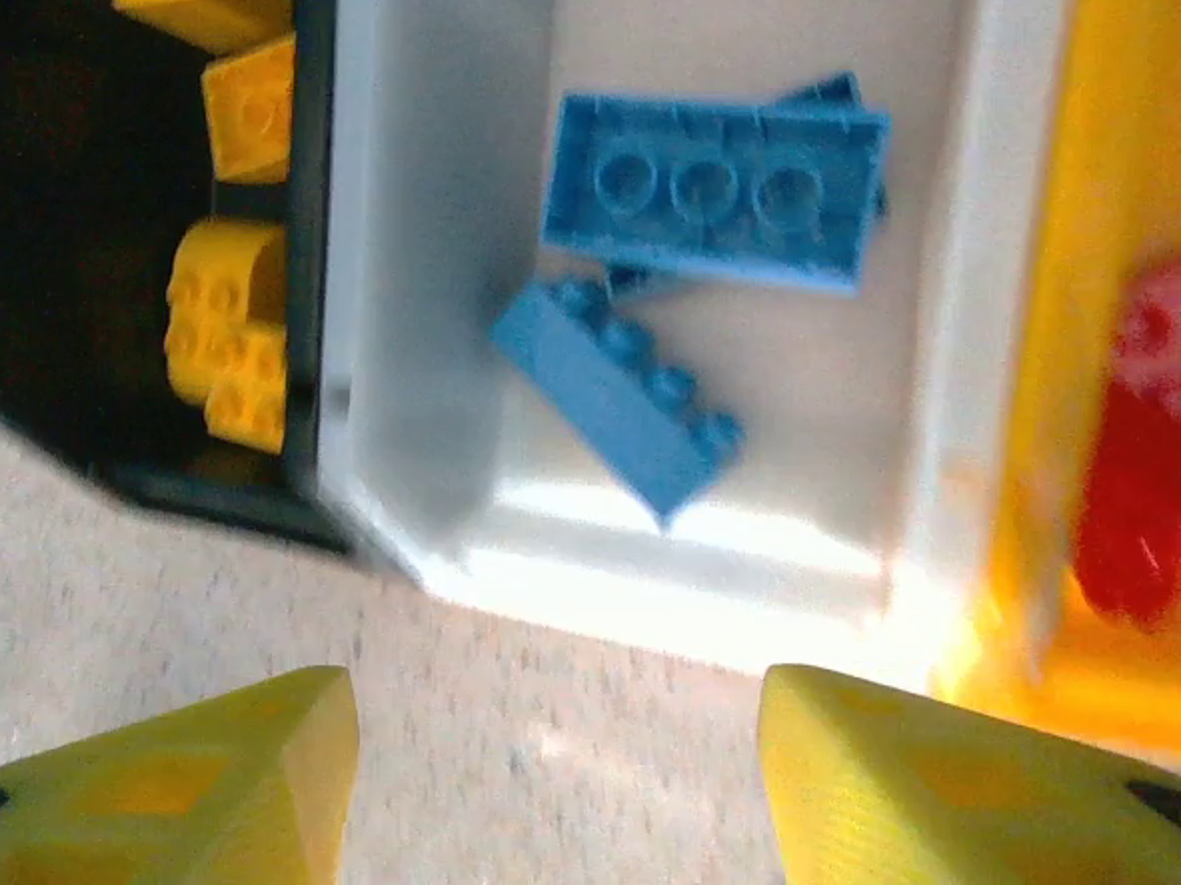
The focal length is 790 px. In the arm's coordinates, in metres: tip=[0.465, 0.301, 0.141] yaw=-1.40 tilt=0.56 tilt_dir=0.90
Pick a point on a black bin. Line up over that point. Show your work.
Black bin: at (42, 326)
Going straight down, the gripper lands at: (711, 542)
Gap right in the image ≈ -0.180 m
Gap up in the image ≈ 0.054 m
Image right, in the arm's axes = (cos(yaw), sin(yaw)) = (cos(-1.40), sin(-1.40)) = (0.170, -0.985)
Image up, in the arm's axes = (-sin(yaw), cos(yaw)) = (0.985, 0.170)
Move = gap right × image right + gap up × image up = -0.180 × (0.170, -0.985) + 0.054 × (0.985, 0.170) = (0.023, 0.186) m
Target = tip + move = (0.465, 0.301) + (0.023, 0.186) = (0.488, 0.487) m
Distance to move = √(0.023² + 0.186²) = 0.187 m
Lined up already (within 0.02 m)? 0.187 ≥ 0.02, so no
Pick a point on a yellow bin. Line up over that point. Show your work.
Yellow bin: at (1090, 166)
Going straight down, the gripper lands at: (711, 542)
Gap right in the image ≈ 0.062 m
Gap up in the image ≈ 0.065 m
Image right, in the arm's axes = (cos(yaw), sin(yaw)) = (cos(-1.40), sin(-1.40)) = (0.170, -0.985)
Image up, in the arm's axes = (-sin(yaw), cos(yaw)) = (0.985, 0.170)
Move = gap right × image right + gap up × image up = 0.062 × (0.170, -0.985) + 0.065 × (0.985, 0.170) = (0.075, -0.050) m
Target = tip + move = (0.465, 0.301) + (0.075, -0.050) = (0.540, 0.251) m
Distance to move = √(0.075² + (-0.050)²) = 0.090 m
Lined up already (within 0.02 m)? 0.090 ≥ 0.02, so no
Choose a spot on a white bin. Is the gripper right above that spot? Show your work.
White bin: at (422, 226)
Going straight down, the gripper lands at: (711, 542)
Gap right in the image ≈ -0.054 m
Gap up in the image ≈ 0.071 m
Image right, in the arm's axes = (cos(yaw), sin(yaw)) = (cos(-1.40), sin(-1.40)) = (0.170, -0.985)
Image up, in the arm's axes = (-sin(yaw), cos(yaw)) = (0.985, 0.170)
Move = gap right × image right + gap up × image up = -0.054 × (0.170, -0.985) + 0.071 × (0.985, 0.170) = (0.061, 0.065) m
Target = tip + move = (0.465, 0.301) + (0.061, 0.065) = (0.526, 0.366) m
Distance to move = √(0.061² + 0.065²) = 0.089 m
Lined up (within 0.02 m)? 0.089 ≥ 0.02, so no
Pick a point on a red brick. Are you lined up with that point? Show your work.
Red brick: at (1132, 466)
Going straight down, the gripper lands at: (711, 542)
Gap right in the image ≈ 0.080 m
Gap up in the image ≈ 0.021 m
Image right, in the arm's axes = (cos(yaw), sin(yaw)) = (cos(-1.40), sin(-1.40)) = (0.170, -0.985)
Image up, in the arm's axes = (-sin(yaw), cos(yaw)) = (0.985, 0.170)
Move = gap right × image right + gap up × image up = 0.080 × (0.170, -0.985) + 0.021 × (0.985, 0.170) = (0.034, -0.075) m
Target = tip + move = (0.465, 0.301) + (0.034, -0.075) = (0.499, 0.226) m
Distance to move = √(0.034² + (-0.075)²) = 0.082 m
Lined up (within 0.02 m)? 0.082 ≥ 0.02, so no
